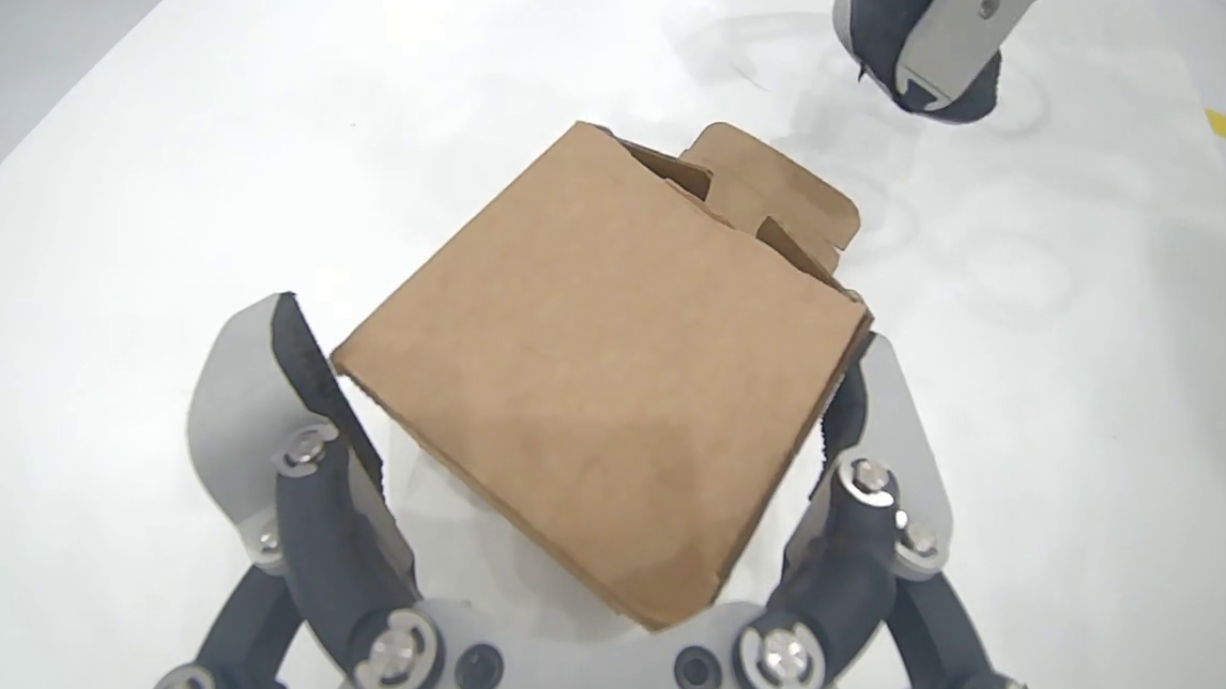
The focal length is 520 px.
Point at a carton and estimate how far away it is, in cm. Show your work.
Location: (603, 391)
Opposite edges: (491, 201), (794, 458)
Span in pixels = √((794 − 491)² + (458 − 201)²) = 397 px
Actual span ≈ 8.2 cm
Distance from the camera = focal length × actual span ÷ span in pixels = 520 × 8.2 ÷ 397 = 10.7 cm
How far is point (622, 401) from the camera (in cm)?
9.7
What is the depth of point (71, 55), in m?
1.060
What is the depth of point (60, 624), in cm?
13.5
